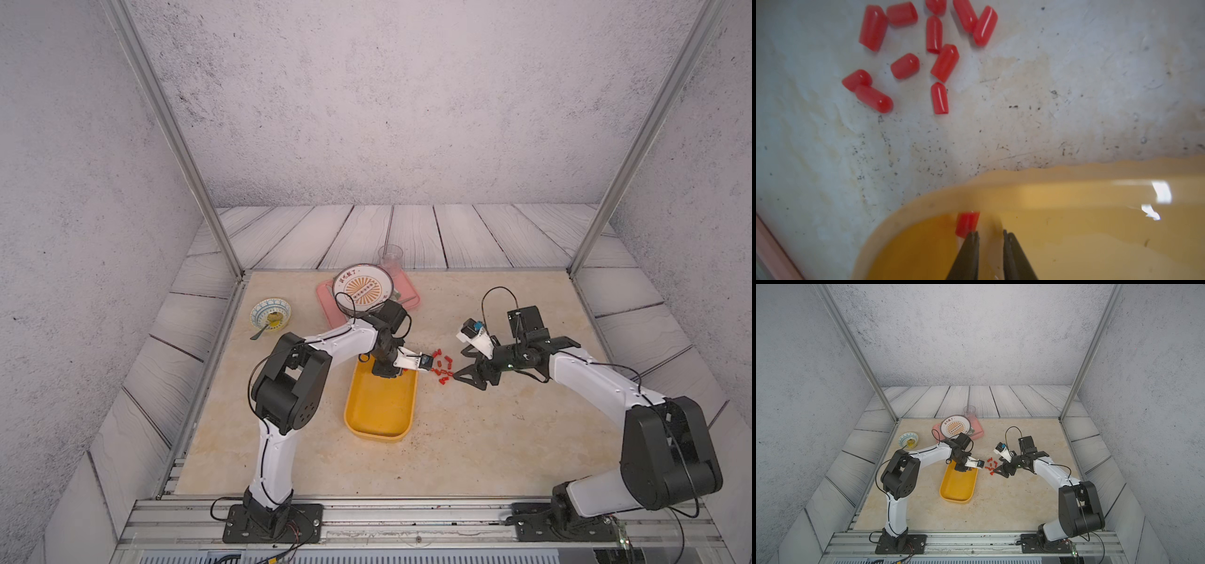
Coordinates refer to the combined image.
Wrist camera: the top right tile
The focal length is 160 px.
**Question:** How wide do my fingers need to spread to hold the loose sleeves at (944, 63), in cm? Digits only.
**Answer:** 1.0

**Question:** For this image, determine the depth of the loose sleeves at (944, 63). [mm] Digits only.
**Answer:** 91

